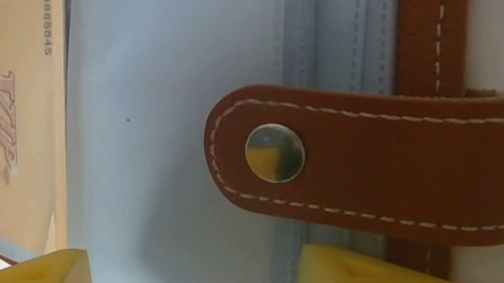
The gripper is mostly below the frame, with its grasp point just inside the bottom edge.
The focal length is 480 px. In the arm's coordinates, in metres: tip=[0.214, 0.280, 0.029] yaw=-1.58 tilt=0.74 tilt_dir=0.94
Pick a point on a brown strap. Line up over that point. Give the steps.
Brown strap: pixel (416, 168)
Going straight down, the gripper lands at: (201, 267)
Gap right in the image ≈ 0.039 m
Gap up in the image ≈ 0.024 m
Image right, in the arm's axes = (cos(yaw), sin(yaw)) = (cos(-1.58), sin(-1.58)) = (-0.009, -1.000)
Image up, in the arm's axes = (-sin(yaw), cos(yaw)) = (1.000, -0.009)
Move = gap right * image right + gap up * image up = 0.039 * (-0.009, -1.000) + 0.024 * (1.000, -0.009) = (0.024, -0.039) m
New position = tip + move = (0.214, 0.280) + (0.024, -0.039) = (0.238, 0.241) m
Distance to move = sqrt(0.024^2 + (-0.039)^2) = 0.046 m
Lined up before moving (within 0.02 m)? 0.046 >= 0.02, so no
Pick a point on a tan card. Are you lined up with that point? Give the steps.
Tan card: pixel (6, 0)
Going straight down, the gripper lands at: (201, 267)
Gap right in the image ≈ -0.066 m
Gap up in the image ≈ 0.058 m
Image right, in the arm's axes = (cos(yaw), sin(yaw)) = (cos(-1.58), sin(-1.58)) = (-0.009, -1.000)
Image up, in the arm's axes = (-sin(yaw), cos(yaw)) = (1.000, -0.009)
Move = gap right * image right + gap up * image up = -0.066 * (-0.009, -1.000) + 0.058 * (1.000, -0.009) = (0.059, 0.065) m
New position = tip + move = (0.214, 0.280) + (0.059, 0.065) = (0.273, 0.345) m
Distance to move = sqrt(0.059^2 + 0.065^2) = 0.088 m
Lined up (within 0.02 m)? 0.088 >= 0.02, so no
